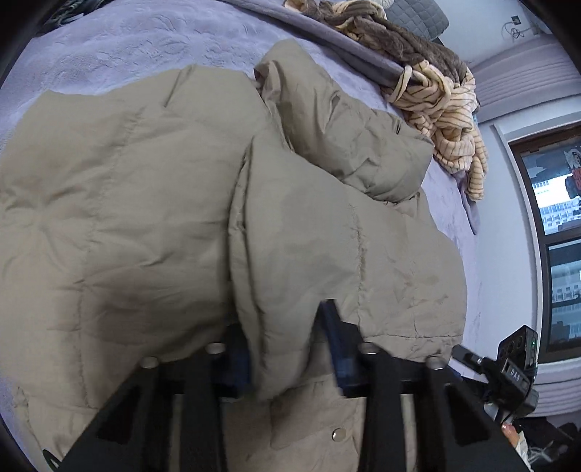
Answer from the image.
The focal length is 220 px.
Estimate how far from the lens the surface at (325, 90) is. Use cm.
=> It's about 14.6cm away.
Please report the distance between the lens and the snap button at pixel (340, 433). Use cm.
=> Somewhere near 14.5cm.
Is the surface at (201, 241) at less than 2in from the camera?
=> Nope
